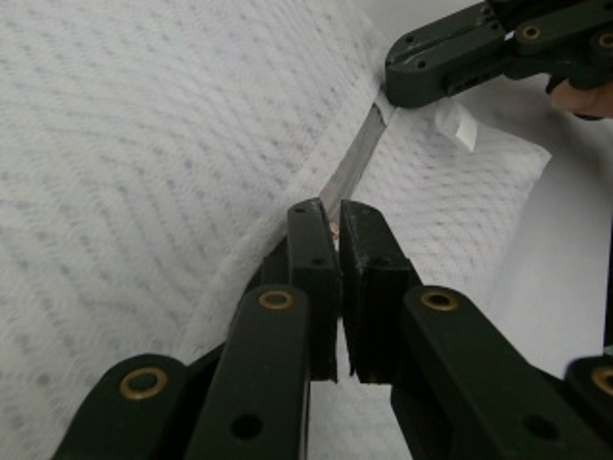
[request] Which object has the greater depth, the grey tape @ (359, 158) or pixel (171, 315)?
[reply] the grey tape @ (359, 158)
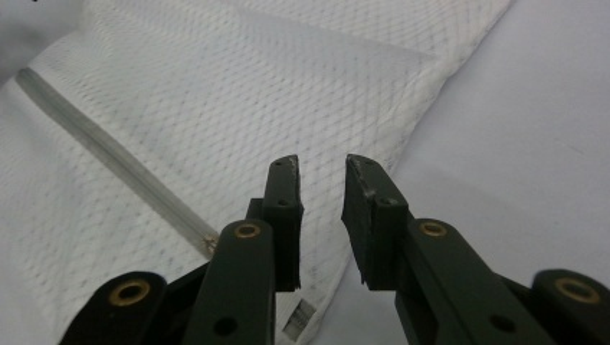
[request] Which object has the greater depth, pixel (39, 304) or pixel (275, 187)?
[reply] pixel (39, 304)
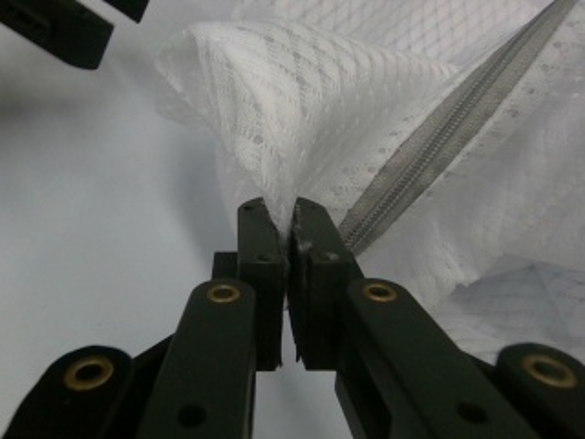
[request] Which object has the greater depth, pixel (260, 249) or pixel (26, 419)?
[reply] pixel (260, 249)
